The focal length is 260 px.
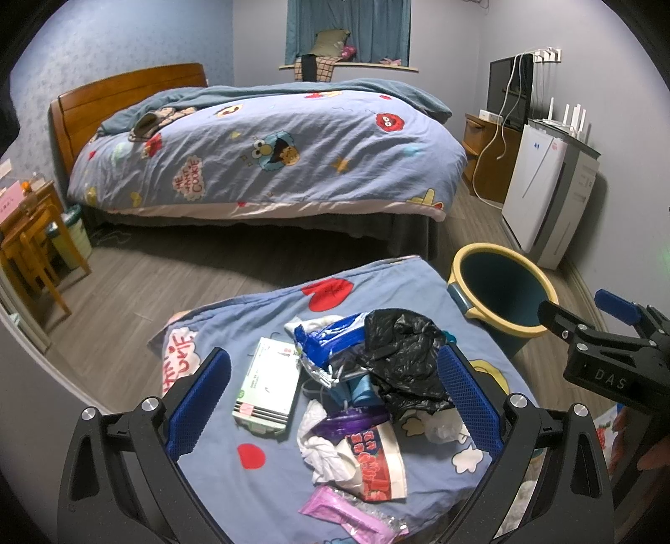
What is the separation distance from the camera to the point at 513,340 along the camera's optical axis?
1.230 feet

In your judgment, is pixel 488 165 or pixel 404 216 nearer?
pixel 404 216

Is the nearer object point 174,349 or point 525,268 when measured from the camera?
point 174,349

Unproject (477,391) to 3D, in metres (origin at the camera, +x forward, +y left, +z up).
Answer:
(0.074, -0.050, -0.040)

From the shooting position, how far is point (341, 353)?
0.28m

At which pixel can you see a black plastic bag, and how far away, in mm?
(402,355), 281 mm

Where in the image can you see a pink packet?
[348,515]

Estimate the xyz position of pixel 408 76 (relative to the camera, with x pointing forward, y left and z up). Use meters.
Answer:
(2.188, -0.834, 2.265)

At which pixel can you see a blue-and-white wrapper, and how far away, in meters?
[331,335], 0.307 meters

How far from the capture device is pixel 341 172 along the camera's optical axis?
0.61m

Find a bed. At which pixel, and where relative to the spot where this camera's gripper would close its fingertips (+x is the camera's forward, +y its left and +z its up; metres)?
(267, 150), offset (0.518, 0.190, 0.389)

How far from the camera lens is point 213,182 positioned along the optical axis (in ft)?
2.35

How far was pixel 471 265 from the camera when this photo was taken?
537 millimetres

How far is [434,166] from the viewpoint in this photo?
1.621ft

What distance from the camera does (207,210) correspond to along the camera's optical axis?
768mm

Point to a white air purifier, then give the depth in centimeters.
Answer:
(545,188), 71.7 centimeters

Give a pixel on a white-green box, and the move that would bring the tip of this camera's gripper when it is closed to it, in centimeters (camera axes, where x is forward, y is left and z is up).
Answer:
(267,385), offset (17.5, 8.7, -10.6)

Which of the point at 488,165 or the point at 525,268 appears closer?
the point at 525,268

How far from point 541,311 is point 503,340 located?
29.1 centimetres

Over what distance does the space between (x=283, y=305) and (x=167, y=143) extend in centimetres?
81.8

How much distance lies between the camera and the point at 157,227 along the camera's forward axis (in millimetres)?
1071

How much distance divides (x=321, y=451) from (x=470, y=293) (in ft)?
1.14

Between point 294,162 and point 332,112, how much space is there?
17.7 centimetres
